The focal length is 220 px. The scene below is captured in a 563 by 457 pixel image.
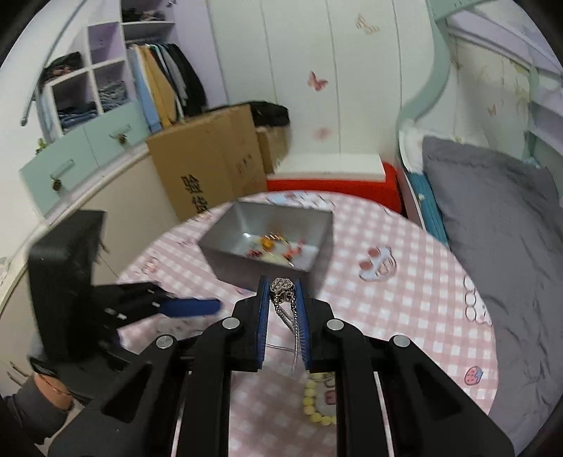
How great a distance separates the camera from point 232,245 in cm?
31.4

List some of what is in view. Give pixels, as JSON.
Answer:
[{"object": "silver chain necklace", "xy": [281, 285]}]

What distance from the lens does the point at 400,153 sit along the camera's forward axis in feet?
3.422

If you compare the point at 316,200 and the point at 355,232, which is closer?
the point at 355,232

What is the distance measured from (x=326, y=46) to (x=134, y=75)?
1085 mm

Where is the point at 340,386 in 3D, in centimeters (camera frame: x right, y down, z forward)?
(1.9, 4.9, 5.3)

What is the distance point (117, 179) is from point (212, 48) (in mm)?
1029

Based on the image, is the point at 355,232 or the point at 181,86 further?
the point at 181,86

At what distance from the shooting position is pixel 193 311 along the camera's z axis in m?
0.176

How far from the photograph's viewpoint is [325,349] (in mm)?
69

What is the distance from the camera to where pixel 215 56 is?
103.9 cm

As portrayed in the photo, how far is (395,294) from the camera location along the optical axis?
0.221 m

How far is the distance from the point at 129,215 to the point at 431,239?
110.3 centimetres

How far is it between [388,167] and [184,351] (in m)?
1.426

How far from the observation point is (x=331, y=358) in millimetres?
66

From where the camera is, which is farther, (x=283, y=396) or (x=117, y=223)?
(x=117, y=223)

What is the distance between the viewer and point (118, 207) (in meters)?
0.780

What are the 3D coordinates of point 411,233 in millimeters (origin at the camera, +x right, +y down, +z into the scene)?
(199, 6, 288)
